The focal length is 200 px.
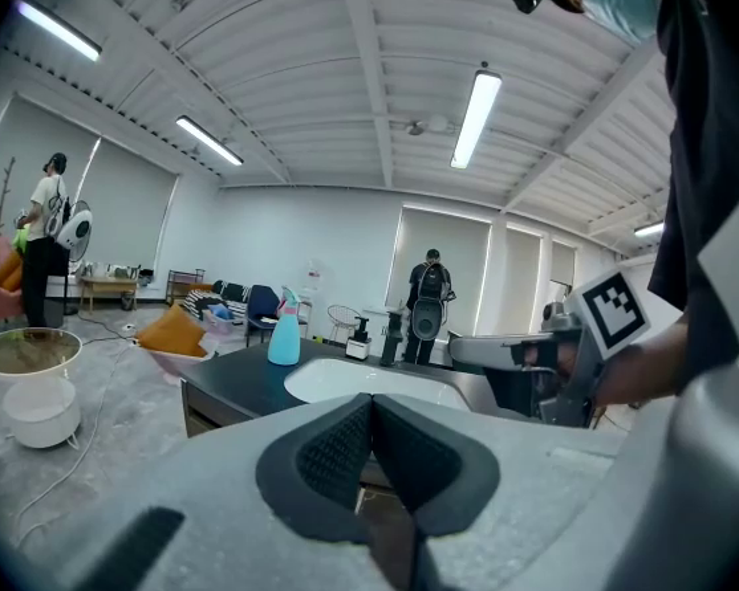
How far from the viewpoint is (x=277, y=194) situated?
3.532 m

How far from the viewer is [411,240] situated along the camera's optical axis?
127.26 inches

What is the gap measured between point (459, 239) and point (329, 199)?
2.383 m

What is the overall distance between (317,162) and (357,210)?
104.8 cm

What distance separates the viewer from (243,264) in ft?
11.730

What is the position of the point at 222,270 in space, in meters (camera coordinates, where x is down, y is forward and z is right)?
(-0.520, 3.648, -3.087)

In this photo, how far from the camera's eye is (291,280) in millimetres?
3425

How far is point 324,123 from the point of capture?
2008 mm

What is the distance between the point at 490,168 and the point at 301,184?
10.520ft

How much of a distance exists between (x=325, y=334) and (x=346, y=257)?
4.423 ft

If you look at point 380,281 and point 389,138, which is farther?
point 380,281

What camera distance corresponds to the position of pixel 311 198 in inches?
135.22

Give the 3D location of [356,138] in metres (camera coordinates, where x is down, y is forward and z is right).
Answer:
(-2.056, 2.225, -0.176)

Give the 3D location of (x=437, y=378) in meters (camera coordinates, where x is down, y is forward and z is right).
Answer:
(0.285, 0.638, 0.232)

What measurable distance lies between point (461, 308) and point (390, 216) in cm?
193.0

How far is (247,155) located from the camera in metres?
2.786

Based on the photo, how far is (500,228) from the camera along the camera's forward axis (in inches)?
118.22

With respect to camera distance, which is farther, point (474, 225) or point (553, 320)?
point (474, 225)

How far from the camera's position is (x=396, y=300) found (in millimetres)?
3233

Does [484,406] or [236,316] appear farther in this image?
[236,316]

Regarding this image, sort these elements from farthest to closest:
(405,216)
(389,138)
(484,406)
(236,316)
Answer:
(405,216) > (236,316) > (389,138) > (484,406)

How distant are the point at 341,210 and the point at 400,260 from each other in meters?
1.362

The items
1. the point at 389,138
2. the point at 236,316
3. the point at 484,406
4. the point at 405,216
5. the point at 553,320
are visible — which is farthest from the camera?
the point at 405,216
